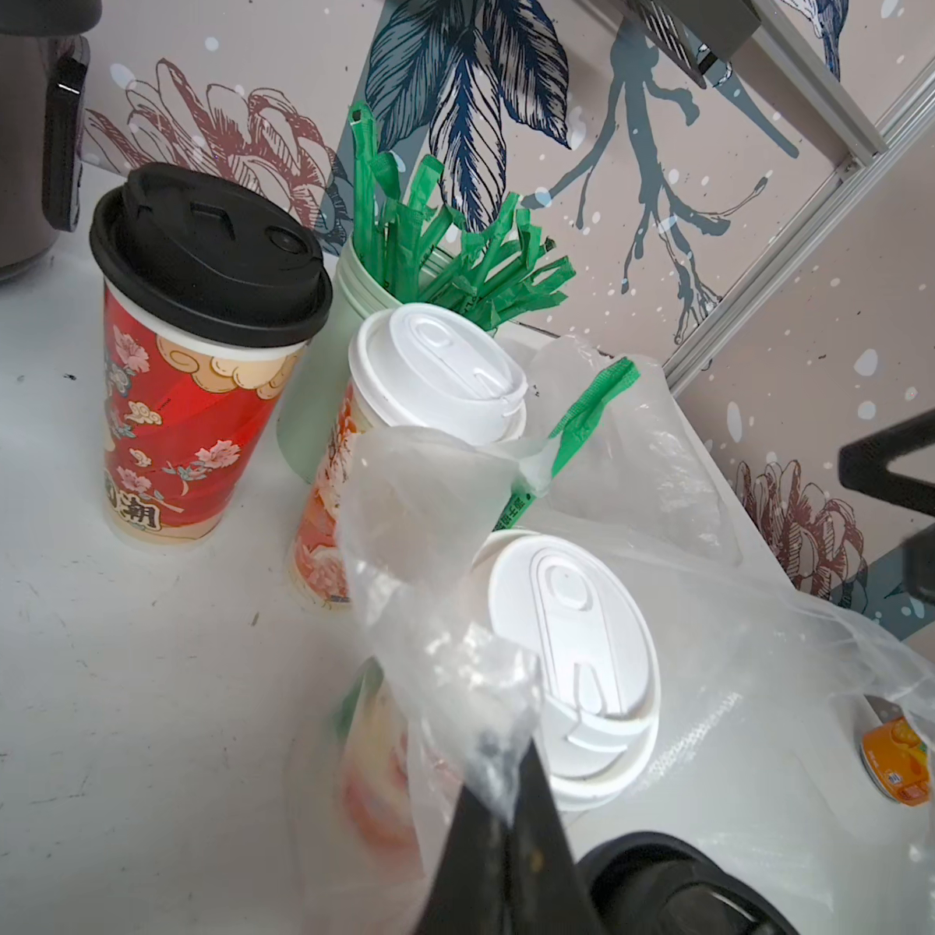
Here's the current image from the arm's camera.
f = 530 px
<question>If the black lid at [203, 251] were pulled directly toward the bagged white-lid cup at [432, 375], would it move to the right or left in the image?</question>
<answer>right</answer>
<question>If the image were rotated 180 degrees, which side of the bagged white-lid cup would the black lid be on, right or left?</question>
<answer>right</answer>
